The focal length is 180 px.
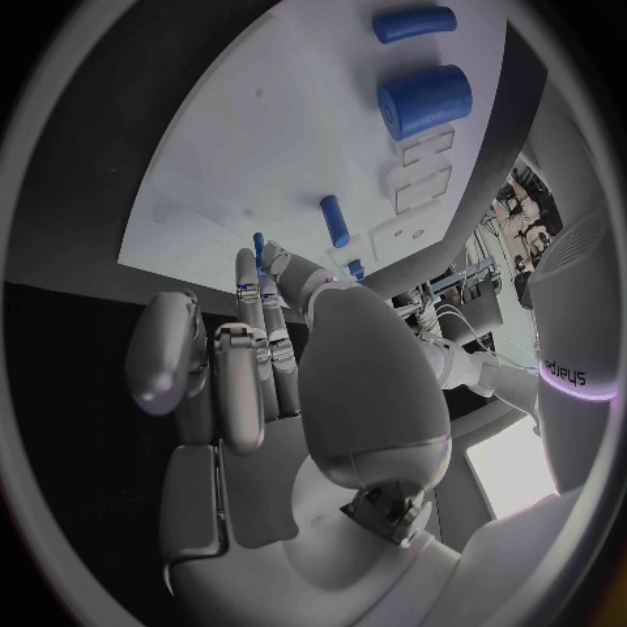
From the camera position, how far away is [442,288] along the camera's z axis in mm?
1172

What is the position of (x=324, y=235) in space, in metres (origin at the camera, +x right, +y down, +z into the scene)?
(0.020, -0.076, 0.210)

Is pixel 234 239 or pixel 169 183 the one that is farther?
pixel 234 239

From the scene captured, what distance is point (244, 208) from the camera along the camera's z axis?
13.7 centimetres

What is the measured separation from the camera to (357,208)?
0.183m

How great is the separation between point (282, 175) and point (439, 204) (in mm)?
230

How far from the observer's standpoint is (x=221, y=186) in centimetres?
10.9

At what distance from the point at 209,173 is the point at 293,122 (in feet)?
0.207

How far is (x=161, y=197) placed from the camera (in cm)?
9.8

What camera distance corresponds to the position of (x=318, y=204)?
6.33 inches

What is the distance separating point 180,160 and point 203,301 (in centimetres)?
21.9

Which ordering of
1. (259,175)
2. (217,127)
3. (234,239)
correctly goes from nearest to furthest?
1. (217,127)
2. (259,175)
3. (234,239)

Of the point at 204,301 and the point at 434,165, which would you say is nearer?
the point at 434,165

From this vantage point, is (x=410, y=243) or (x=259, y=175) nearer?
(x=259, y=175)

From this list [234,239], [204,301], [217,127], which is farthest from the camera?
[204,301]

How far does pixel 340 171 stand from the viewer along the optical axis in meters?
0.133

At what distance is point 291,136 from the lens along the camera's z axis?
9.6cm

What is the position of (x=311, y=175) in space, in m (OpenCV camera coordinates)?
(0.003, -0.091, 0.130)

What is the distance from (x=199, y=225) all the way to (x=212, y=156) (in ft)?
0.220

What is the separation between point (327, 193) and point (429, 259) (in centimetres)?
41.1

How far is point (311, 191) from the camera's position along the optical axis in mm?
145

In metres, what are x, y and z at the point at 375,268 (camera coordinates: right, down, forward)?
(0.145, -0.076, 0.358)

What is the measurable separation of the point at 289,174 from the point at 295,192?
1.9 centimetres
